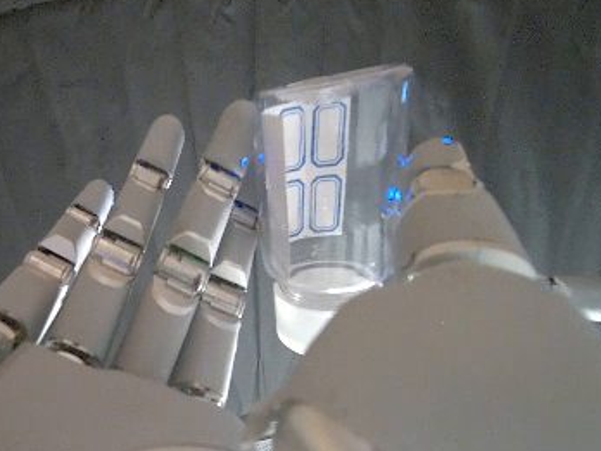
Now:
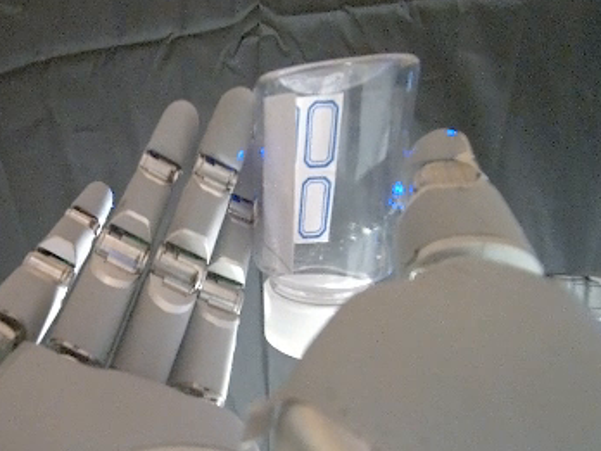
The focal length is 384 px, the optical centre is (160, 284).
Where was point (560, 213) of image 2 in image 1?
[548, 170]
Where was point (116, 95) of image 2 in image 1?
[104, 47]
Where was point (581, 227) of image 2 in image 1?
[566, 184]
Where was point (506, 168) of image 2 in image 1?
[500, 124]
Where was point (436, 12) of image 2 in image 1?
out of view
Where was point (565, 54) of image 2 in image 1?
[565, 3]
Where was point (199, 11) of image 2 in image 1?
out of view
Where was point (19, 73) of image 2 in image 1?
out of view
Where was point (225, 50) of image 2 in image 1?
out of view
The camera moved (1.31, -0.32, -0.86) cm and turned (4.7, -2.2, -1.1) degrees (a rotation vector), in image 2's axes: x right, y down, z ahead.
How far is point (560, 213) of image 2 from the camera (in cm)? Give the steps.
Match in image 1: (548, 170)
Lens distortion: small, but non-square pixels can throw off triangulation
Estimated depth: about 69.1 cm
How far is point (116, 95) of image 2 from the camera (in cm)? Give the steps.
Match in image 1: (104, 47)
Lens distortion: small, but non-square pixels can throw off triangulation
Estimated depth: about 54.7 cm
